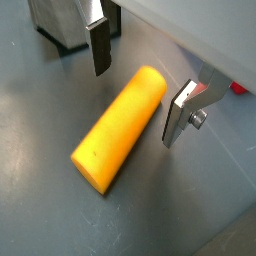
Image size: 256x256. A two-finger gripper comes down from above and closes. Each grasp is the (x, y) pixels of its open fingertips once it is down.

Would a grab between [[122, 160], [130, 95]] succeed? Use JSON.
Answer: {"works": false, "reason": "too_narrow"}

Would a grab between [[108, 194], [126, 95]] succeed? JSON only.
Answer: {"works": false, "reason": "too_narrow"}

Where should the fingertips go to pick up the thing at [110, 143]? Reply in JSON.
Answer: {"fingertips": [[103, 108], [150, 146]]}

